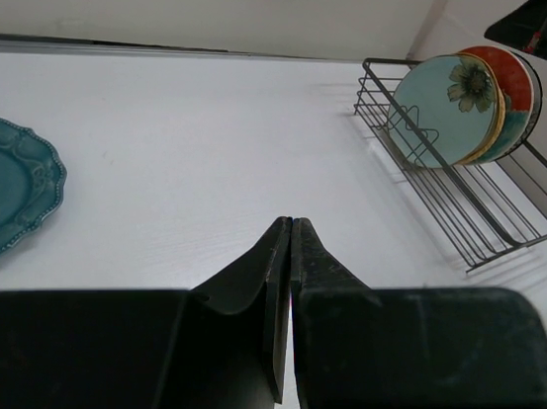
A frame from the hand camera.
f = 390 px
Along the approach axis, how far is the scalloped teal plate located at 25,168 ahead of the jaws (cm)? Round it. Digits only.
20
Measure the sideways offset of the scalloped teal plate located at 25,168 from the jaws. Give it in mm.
left 310
